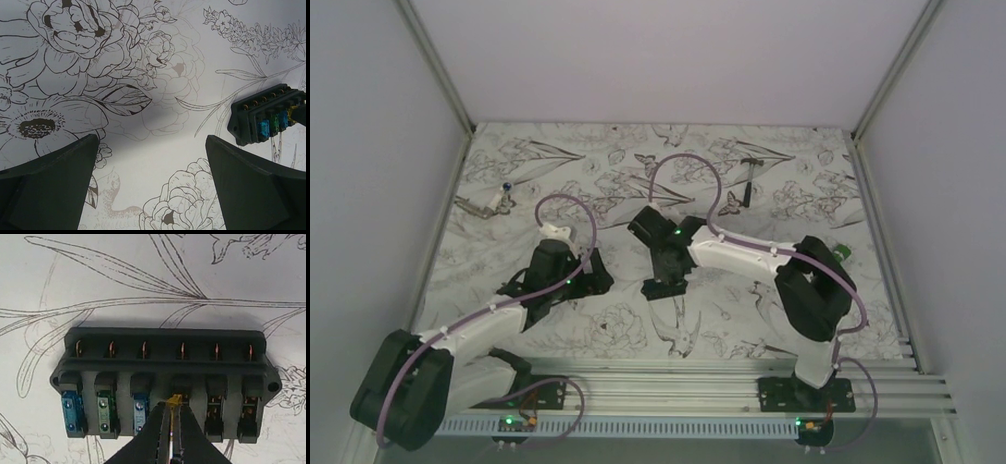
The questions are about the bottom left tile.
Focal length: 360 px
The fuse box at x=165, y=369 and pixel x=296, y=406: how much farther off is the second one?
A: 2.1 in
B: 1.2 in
B
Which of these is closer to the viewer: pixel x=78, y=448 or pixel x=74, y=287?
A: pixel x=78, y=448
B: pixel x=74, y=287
B
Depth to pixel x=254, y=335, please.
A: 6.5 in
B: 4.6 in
A
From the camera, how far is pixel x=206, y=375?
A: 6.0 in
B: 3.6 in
A
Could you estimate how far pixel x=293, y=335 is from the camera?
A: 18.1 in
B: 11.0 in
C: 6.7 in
C
